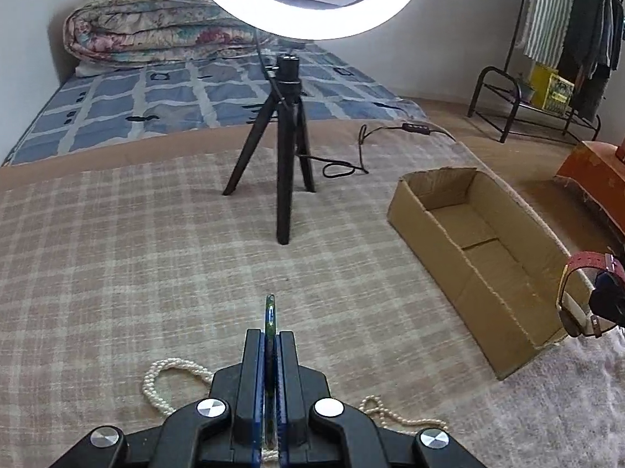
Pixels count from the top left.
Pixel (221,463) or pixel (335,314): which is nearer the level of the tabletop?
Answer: pixel (335,314)
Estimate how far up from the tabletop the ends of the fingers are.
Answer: 0.149 m
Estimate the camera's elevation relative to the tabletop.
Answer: 0.267 m
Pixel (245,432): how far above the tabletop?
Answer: 0.186 m
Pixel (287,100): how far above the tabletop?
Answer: 0.141 m
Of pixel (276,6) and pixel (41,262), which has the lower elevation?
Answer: pixel (41,262)
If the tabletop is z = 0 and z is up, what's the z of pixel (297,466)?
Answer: 0.189 m
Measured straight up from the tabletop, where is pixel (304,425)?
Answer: 0.186 m
